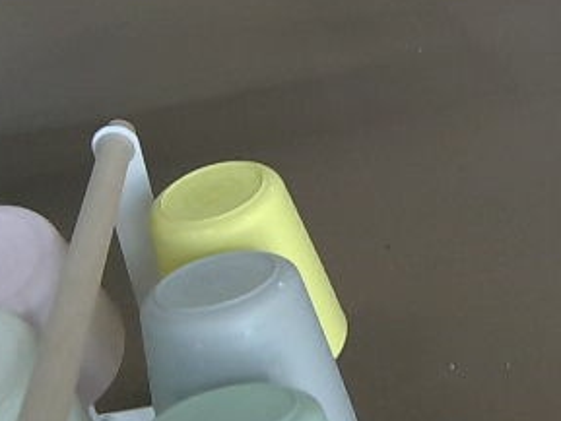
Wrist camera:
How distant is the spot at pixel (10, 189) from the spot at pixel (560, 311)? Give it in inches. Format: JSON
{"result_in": 17.8}
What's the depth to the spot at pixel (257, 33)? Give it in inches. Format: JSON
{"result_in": 38.0}
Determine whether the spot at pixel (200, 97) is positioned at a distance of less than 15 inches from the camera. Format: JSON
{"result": false}
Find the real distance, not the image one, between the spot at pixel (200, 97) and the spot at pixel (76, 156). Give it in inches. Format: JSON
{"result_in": 5.3}
